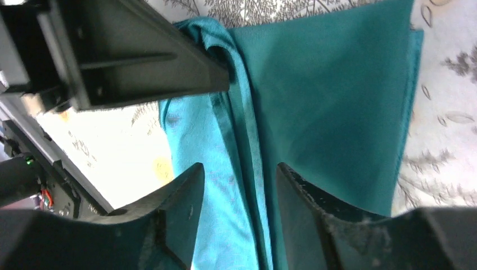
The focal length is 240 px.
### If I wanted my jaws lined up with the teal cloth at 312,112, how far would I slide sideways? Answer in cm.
4.1cm right

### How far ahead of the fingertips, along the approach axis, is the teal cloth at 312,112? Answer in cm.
1.6cm

